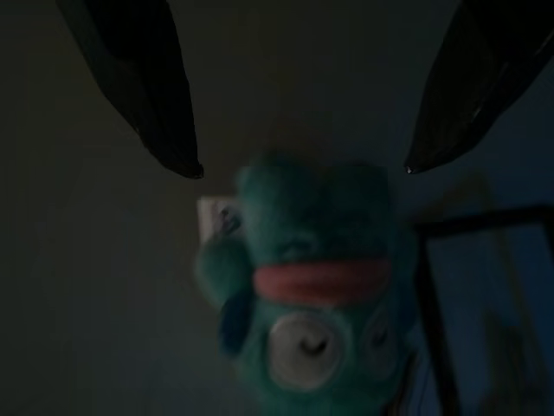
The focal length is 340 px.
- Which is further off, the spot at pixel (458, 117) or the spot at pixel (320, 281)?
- The spot at pixel (320, 281)
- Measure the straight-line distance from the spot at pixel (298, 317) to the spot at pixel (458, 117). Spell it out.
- Three inches
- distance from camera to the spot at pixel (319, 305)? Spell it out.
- Four inches
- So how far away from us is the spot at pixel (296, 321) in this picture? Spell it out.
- Four inches
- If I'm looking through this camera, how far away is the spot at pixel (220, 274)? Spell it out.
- Five inches
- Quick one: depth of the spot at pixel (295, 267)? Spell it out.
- Four inches
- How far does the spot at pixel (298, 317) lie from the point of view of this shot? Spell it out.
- Four inches
